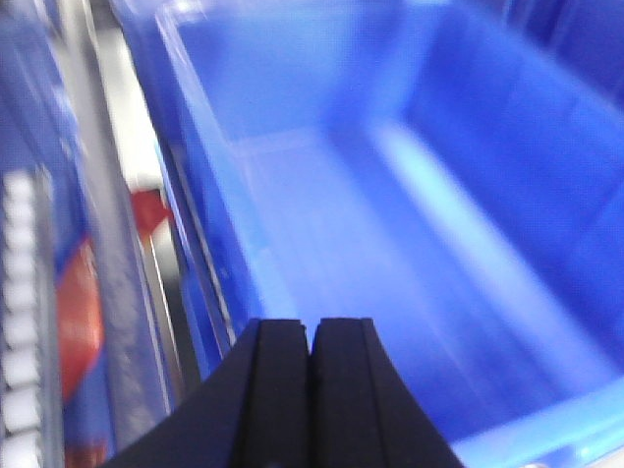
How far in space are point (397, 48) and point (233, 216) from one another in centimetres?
36.2

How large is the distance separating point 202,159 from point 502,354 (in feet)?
0.929

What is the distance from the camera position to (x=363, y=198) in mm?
502

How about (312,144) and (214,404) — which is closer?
(214,404)

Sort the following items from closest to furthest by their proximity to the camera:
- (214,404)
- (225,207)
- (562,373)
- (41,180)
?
1. (214,404)
2. (225,207)
3. (562,373)
4. (41,180)

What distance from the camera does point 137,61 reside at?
0.526 meters

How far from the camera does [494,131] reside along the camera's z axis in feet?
1.666

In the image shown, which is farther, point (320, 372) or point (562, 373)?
point (562, 373)

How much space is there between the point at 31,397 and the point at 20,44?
0.298 m

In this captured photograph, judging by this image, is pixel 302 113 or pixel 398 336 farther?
pixel 302 113

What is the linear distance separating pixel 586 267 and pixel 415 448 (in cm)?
39.9

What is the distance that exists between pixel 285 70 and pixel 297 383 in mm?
475

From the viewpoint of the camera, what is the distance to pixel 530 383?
1.266ft

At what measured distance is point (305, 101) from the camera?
1.728 feet

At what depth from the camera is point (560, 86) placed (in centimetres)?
42.6

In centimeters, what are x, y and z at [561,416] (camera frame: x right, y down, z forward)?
(11.0, 8.1, 22.3)

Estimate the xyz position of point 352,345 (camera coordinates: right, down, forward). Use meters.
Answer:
(0.008, 0.023, 0.101)

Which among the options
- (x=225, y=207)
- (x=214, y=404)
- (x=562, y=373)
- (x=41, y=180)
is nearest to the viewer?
(x=214, y=404)

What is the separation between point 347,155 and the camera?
0.549 m

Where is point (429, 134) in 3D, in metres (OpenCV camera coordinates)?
(0.134, -0.114, 0.552)

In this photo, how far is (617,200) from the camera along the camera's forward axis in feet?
1.223

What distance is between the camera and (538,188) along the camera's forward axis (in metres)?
0.453

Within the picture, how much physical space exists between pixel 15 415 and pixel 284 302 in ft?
0.769
